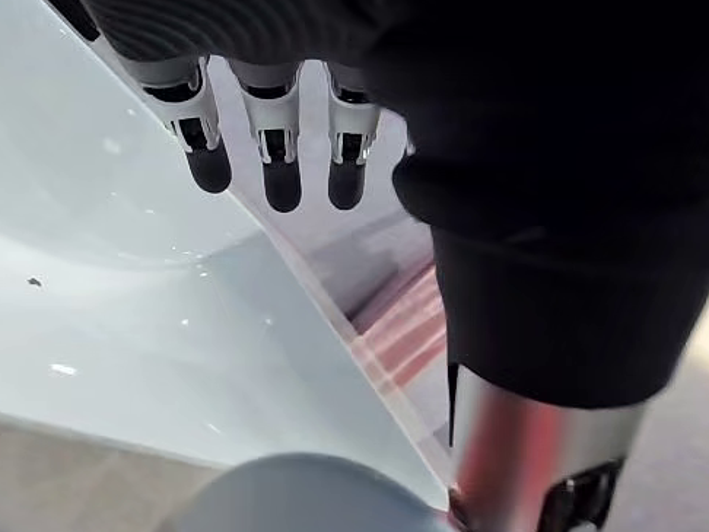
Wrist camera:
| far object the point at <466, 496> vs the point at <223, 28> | The point at <466, 496>. |
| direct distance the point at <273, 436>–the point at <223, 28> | 28 centimeters. |
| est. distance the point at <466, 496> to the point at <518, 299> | 5 centimeters. |
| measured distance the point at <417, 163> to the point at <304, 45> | 3 centimeters. |
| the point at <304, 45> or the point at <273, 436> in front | The point at <304, 45>. |
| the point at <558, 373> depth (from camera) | 6 centimeters. |
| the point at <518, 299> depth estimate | 6 centimeters. |
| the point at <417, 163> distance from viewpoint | 6 centimeters. |
